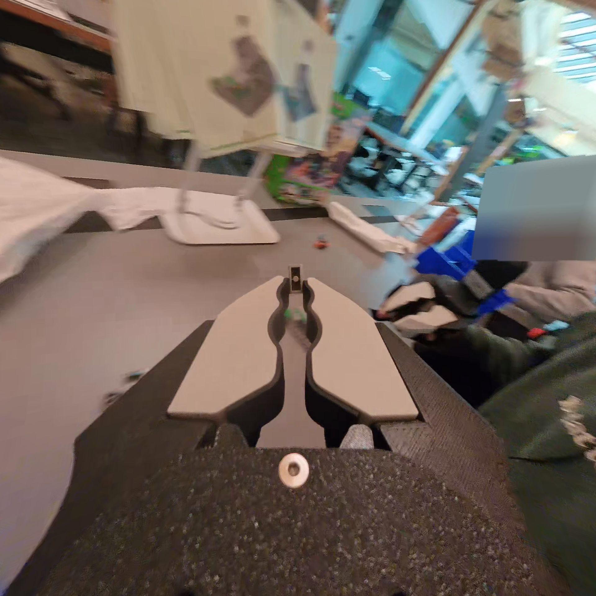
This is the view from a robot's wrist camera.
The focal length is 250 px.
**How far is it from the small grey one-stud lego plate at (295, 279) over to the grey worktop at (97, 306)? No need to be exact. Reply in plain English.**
28 cm or so.

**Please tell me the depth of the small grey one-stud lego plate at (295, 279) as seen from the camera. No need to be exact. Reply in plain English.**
I'd say 14 cm.

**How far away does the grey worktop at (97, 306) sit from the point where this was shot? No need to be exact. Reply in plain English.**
The camera is 29 cm from the grey worktop at (97, 306).

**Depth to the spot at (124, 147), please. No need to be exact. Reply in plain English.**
Maybe 177 cm.

